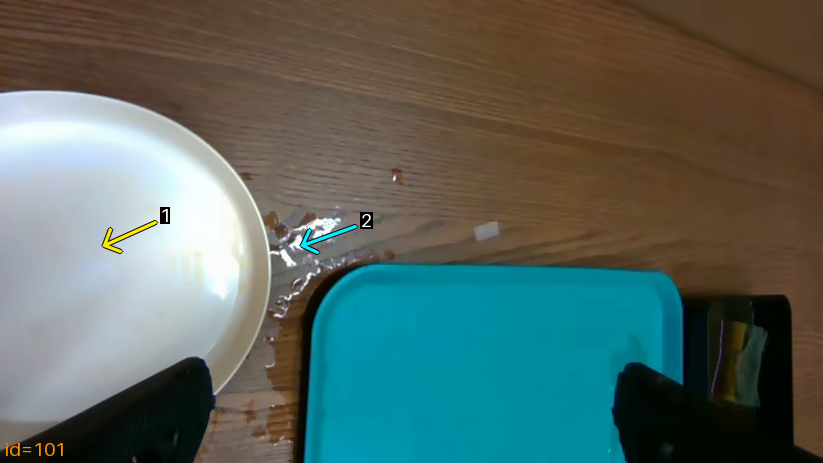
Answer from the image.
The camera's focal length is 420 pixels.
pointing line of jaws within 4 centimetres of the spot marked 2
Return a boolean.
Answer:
False
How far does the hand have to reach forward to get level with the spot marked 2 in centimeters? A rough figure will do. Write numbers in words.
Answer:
Nineteen centimetres.
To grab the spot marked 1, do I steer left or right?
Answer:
Left.
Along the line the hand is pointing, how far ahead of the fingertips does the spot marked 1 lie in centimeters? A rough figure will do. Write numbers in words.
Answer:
Thirteen centimetres.
